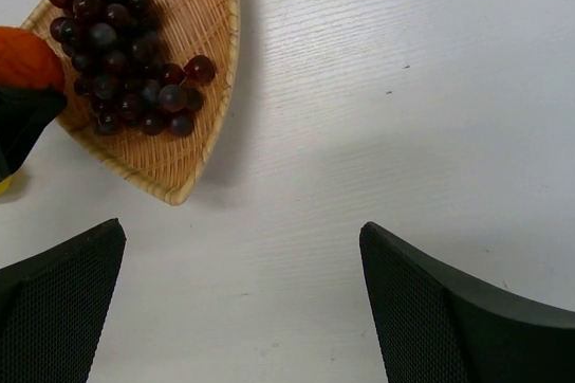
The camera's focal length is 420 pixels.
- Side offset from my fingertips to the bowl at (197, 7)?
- Left: 1.7 inches
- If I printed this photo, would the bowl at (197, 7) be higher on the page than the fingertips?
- Yes
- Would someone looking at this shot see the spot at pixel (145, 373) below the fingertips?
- Yes
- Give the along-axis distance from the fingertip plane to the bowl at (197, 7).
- 9.2 inches
